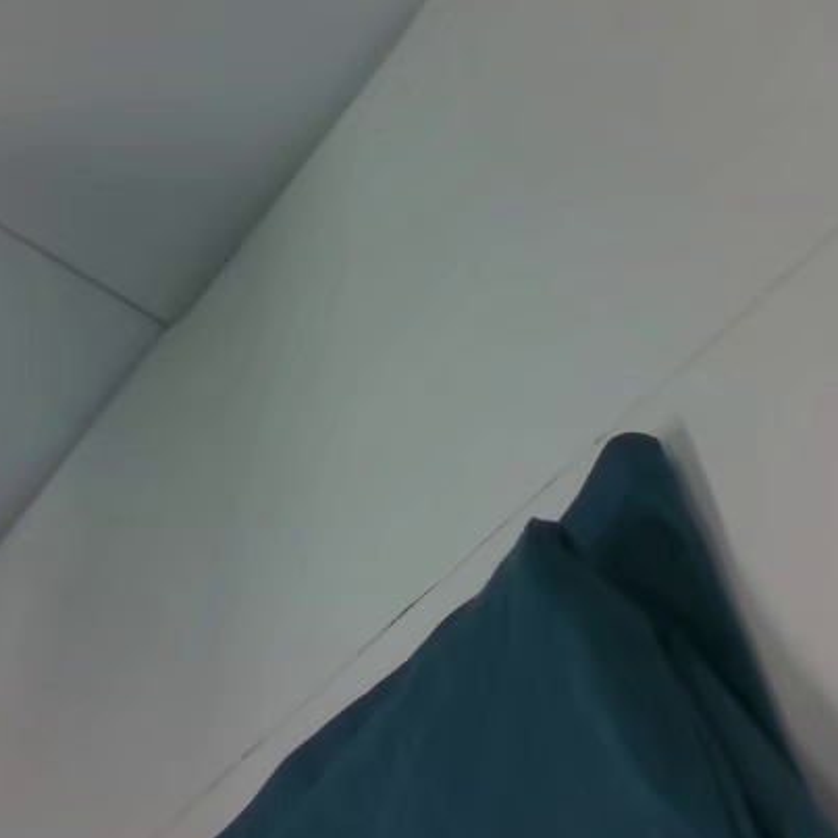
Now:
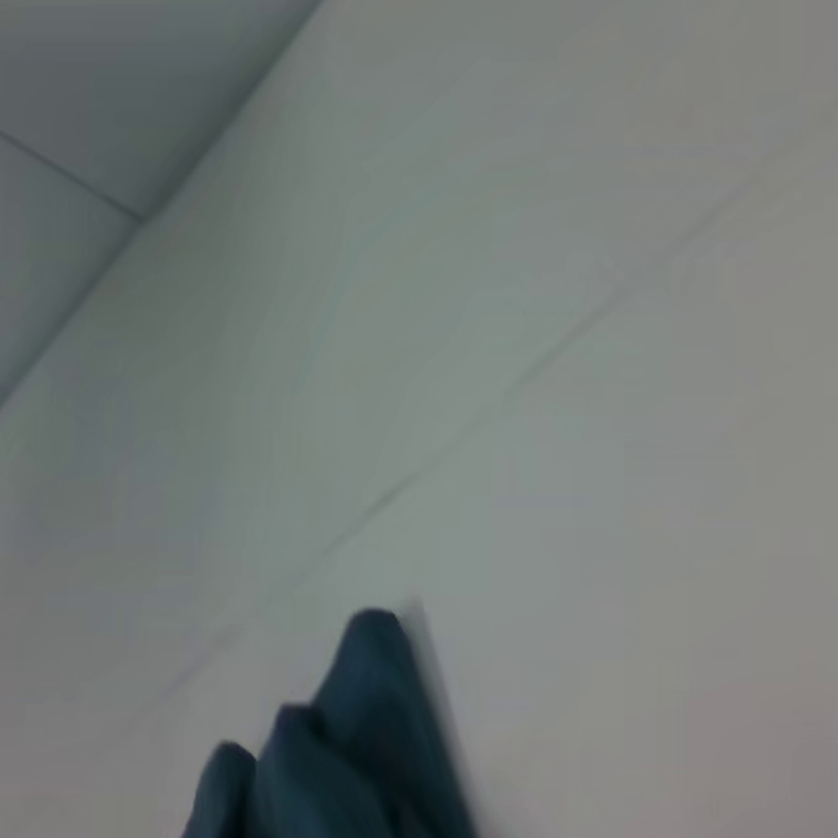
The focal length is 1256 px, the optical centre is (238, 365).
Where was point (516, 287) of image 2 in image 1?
[527, 404]
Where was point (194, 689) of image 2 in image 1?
[216, 798]
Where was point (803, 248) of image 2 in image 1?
[797, 375]
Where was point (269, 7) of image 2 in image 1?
[288, 122]
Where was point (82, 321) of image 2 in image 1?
[106, 422]
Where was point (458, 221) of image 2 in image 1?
[471, 336]
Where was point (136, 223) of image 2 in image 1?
[159, 327]
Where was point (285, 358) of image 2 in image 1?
[305, 466]
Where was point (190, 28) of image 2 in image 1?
[212, 141]
